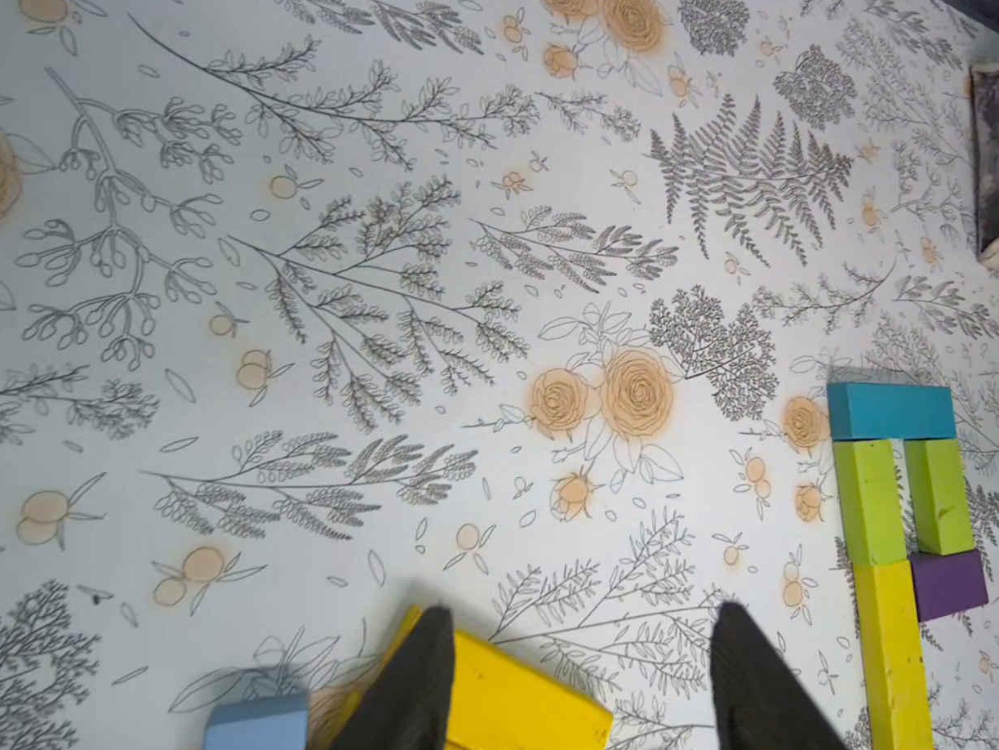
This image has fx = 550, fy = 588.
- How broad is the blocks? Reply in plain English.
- The true width of the blocks is 1.3 inches.
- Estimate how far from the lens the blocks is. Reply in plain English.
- The estimated depth of the blocks from the camera is 11.6 inches.
